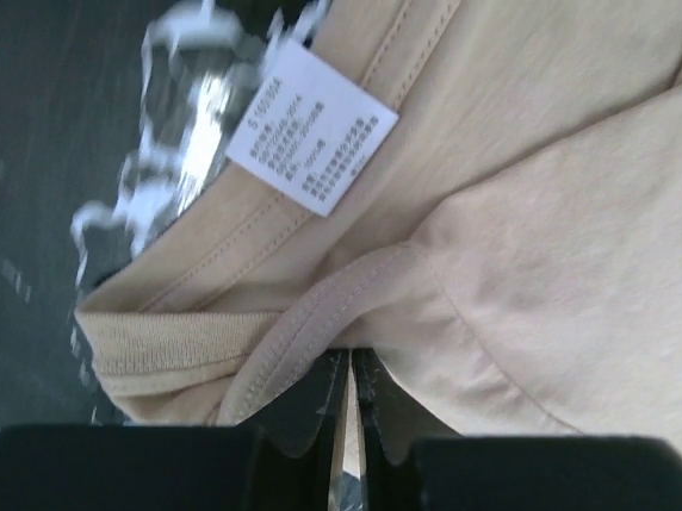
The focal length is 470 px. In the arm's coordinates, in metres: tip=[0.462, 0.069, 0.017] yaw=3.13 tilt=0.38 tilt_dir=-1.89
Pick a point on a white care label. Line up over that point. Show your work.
White care label: at (310, 130)
Spot straight below the gripper: (350, 350)
Gap right in the picture ≈ -0.011 m
Gap up in the picture ≈ 0.068 m
Picture right, in the arm's axes = (cos(yaw), sin(yaw)) = (cos(3.13), sin(3.13)) = (-1.000, 0.012)
Picture up, in the arm's axes = (-sin(yaw), cos(yaw)) = (-0.012, -1.000)
Move = gap right × picture right + gap up × picture up = -0.011 × (-1.000, 0.012) + 0.068 × (-0.012, -1.000) = (0.010, -0.068) m
Goal = tip + move = (0.462, 0.069) + (0.010, -0.068) = (0.472, 0.001) m
Distance to move = √(0.010² + (-0.068)²) = 0.069 m
Lined up to begin with (within 0.02 m)? 0.069 ≥ 0.02, so no
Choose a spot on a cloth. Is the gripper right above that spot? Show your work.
Cloth: at (527, 253)
Spot straight below the gripper: (350, 350)
Gap right in the picture ≈ 0.050 m
Gap up in the picture ≈ 0.035 m
Picture right, in the arm's axes = (cos(yaw), sin(yaw)) = (cos(3.13), sin(3.13)) = (-1.000, 0.012)
Picture up, in the arm's axes = (-sin(yaw), cos(yaw)) = (-0.012, -1.000)
Move = gap right × picture right + gap up × picture up = 0.050 × (-1.000, 0.012) + 0.035 × (-0.012, -1.000) = (-0.050, -0.034) m
Goal = tip + move = (0.462, 0.069) + (-0.050, -0.034) = (0.412, 0.035) m
Distance to move = √((-0.050)² + (-0.034)²) = 0.060 m
Lined up (within 0.02 m)? 0.060 ≥ 0.02, so no
